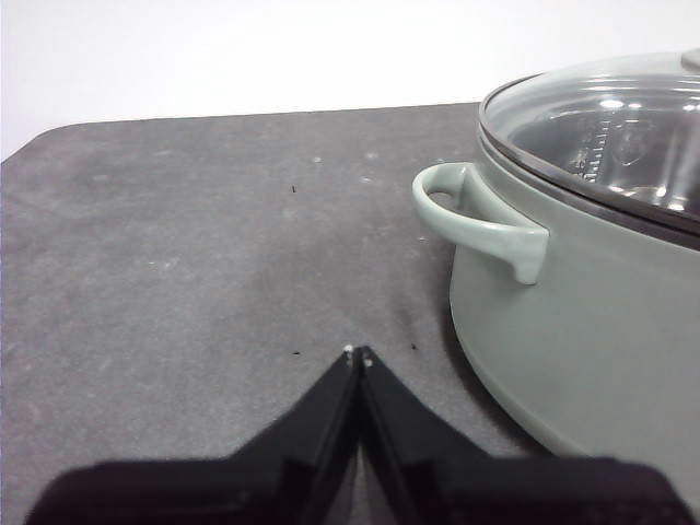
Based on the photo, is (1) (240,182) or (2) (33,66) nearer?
(1) (240,182)

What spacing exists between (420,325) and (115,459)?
183mm

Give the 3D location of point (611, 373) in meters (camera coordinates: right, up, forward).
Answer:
(0.092, -0.040, 0.181)

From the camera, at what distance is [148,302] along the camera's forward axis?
34.5 cm

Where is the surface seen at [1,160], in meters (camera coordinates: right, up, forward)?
(-0.462, 0.134, 0.645)

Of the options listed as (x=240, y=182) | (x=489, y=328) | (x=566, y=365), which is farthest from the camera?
(x=240, y=182)

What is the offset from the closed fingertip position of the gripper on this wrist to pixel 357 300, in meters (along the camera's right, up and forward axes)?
(-0.001, 0.001, 0.207)

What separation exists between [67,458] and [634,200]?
0.270 meters

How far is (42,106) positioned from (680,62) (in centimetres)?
73.3

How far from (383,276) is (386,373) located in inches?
9.86

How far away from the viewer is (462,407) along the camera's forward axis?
261 millimetres

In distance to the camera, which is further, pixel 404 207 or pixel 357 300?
pixel 404 207

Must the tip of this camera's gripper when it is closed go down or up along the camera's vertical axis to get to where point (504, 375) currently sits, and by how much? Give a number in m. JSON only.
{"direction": "down", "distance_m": 0.025}

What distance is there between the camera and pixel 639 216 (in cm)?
15.8

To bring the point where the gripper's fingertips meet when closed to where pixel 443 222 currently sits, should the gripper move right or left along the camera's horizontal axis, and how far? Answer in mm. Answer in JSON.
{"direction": "right", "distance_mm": 33}

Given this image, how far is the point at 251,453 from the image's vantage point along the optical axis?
0.080 m

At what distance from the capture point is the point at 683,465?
0.175 m

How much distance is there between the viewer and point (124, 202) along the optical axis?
1.569 feet

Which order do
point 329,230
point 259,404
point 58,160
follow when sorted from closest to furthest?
point 259,404, point 329,230, point 58,160

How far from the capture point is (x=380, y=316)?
1.065 ft

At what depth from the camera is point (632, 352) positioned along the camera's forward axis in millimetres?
172

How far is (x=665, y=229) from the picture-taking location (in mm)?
153

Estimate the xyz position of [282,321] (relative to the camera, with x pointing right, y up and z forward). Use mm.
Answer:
(-49, -38, 324)

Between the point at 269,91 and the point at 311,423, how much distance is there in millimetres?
678

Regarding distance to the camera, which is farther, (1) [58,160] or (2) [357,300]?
(1) [58,160]

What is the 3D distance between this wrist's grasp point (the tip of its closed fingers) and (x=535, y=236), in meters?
0.091

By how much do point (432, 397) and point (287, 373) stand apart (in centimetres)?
8.3
